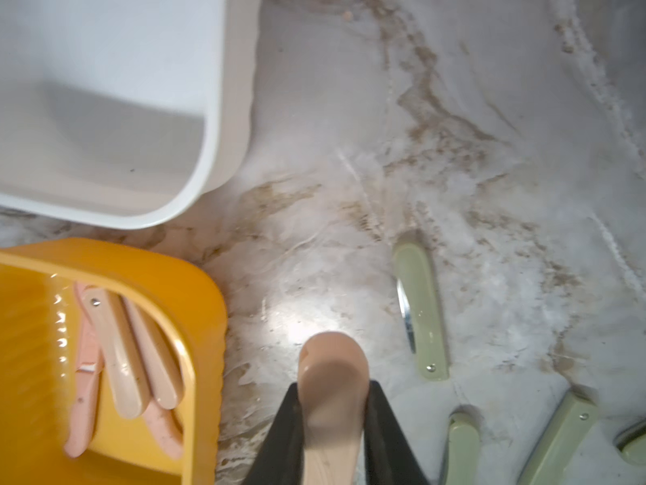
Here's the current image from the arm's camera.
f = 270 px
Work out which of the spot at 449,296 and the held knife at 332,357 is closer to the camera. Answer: the held knife at 332,357
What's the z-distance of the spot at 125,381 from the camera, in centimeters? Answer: about 21.0 cm
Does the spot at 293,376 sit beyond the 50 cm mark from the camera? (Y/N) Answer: N
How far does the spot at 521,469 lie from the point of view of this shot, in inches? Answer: about 8.2 in
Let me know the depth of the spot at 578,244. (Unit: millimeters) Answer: about 164 mm
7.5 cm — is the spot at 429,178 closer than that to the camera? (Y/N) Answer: N
